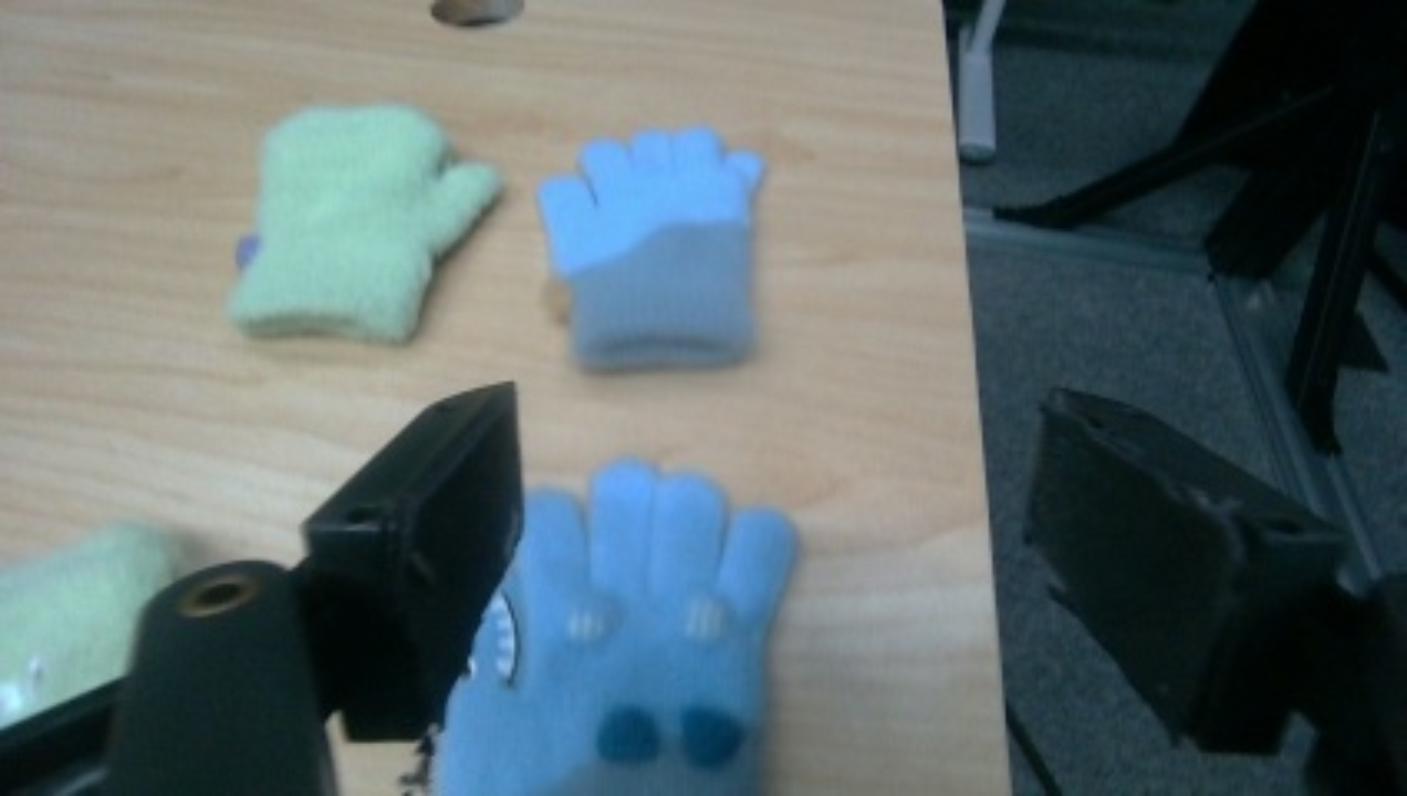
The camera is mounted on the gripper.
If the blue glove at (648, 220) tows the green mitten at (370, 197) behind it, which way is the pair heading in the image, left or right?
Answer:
right
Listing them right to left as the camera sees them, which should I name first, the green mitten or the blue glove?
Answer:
the blue glove
